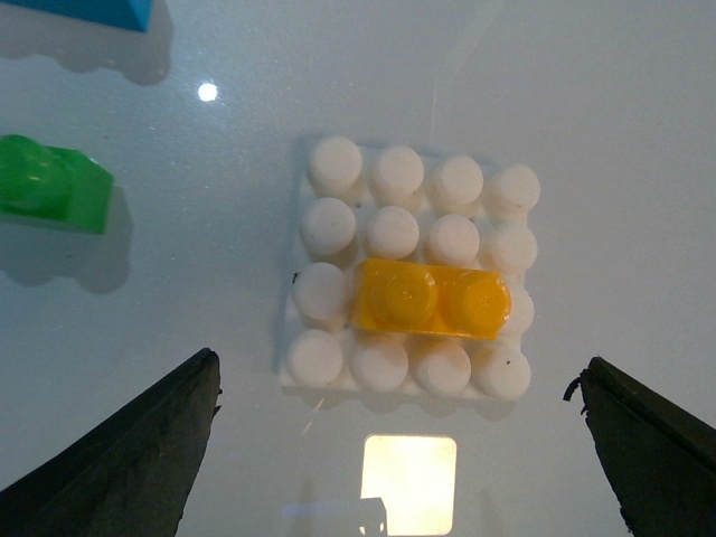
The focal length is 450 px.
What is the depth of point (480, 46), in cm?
26.8
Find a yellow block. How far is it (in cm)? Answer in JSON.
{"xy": [433, 299], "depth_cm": 18.5}
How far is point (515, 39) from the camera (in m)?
0.272
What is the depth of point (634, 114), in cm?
28.0
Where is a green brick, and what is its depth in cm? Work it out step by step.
Location: (53, 185)
Endpoints: (44, 222), (60, 148)
Size in the image = sqrt((60 - 44)^2 + (222 - 148)^2) = 76 px
Physical size: about 3.1 cm
Distance = focal length * physical size / size in the image = 450 * 3.1 / 76 = 18.4 cm
